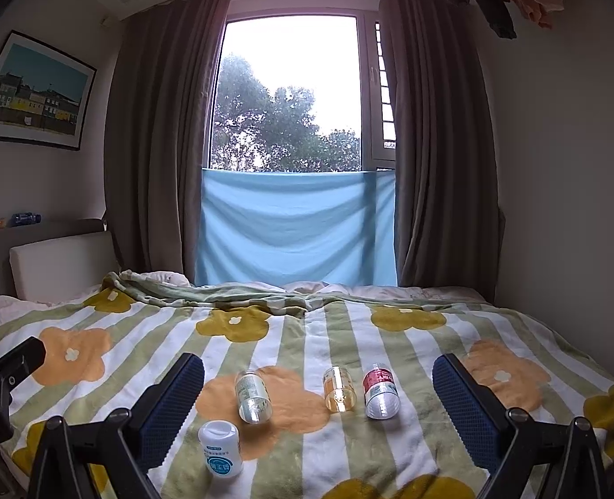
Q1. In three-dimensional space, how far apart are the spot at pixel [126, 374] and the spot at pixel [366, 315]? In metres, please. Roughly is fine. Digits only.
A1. 0.71

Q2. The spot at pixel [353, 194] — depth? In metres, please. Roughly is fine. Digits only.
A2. 1.40

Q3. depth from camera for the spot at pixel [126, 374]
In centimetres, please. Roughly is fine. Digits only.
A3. 51

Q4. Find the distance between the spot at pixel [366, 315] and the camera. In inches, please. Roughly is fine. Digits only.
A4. 32

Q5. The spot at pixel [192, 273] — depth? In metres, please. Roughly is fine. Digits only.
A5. 1.34

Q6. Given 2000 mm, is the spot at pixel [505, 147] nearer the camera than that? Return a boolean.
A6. true

